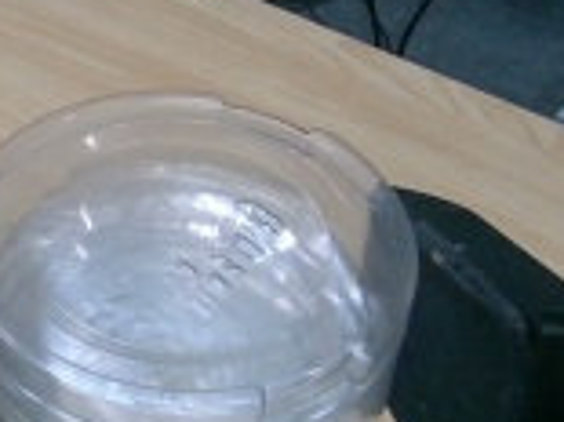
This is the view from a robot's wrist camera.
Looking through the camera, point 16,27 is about 0.449 meters away.
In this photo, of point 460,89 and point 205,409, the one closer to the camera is point 205,409.
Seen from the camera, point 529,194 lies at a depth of 0.400 meters.
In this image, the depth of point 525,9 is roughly 1.747 meters.
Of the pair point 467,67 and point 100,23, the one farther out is point 467,67.
